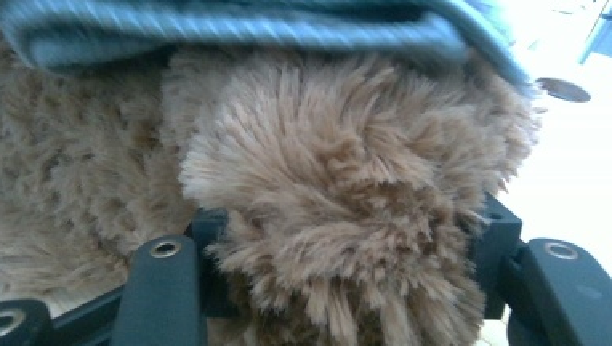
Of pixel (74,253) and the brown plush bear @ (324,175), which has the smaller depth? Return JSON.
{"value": "brown plush bear @ (324,175)"}
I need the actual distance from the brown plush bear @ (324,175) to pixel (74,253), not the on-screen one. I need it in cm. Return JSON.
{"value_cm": 13}
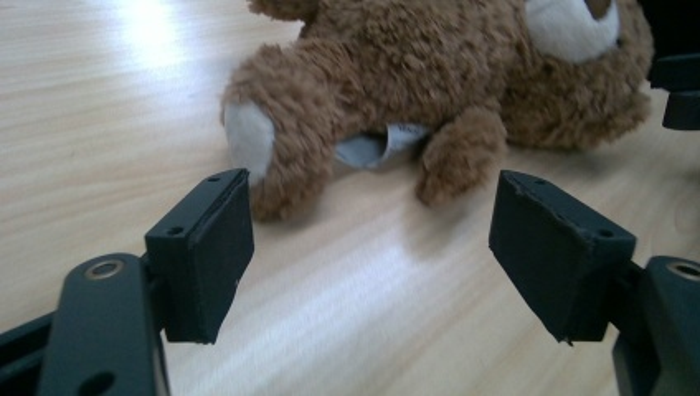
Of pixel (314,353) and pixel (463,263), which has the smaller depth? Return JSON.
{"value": "pixel (314,353)"}
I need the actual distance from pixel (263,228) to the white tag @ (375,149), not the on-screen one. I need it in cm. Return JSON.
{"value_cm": 10}
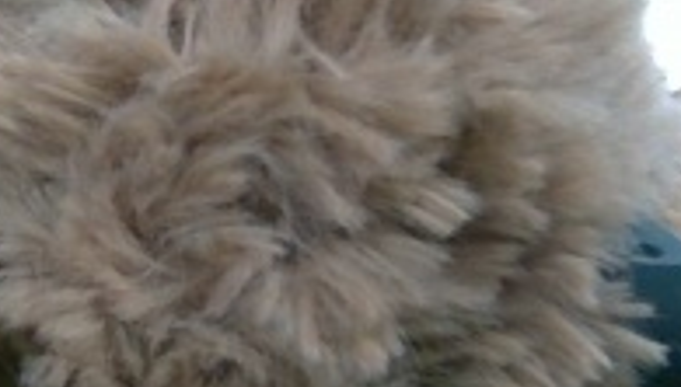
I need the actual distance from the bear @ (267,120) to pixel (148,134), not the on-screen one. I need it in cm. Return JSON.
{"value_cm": 1}
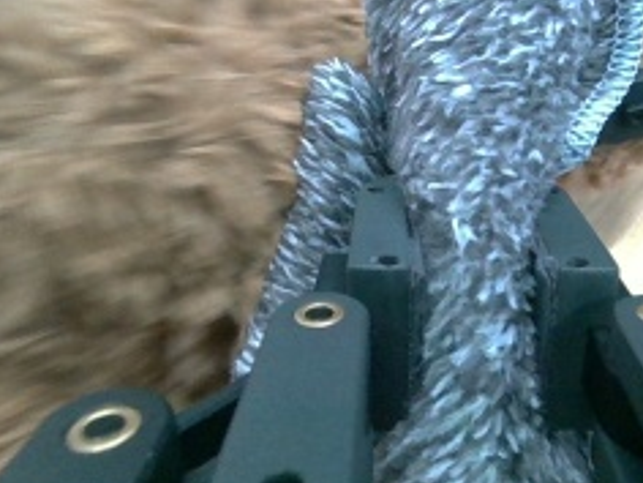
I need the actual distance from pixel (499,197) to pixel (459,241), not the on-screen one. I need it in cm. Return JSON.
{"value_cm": 1}
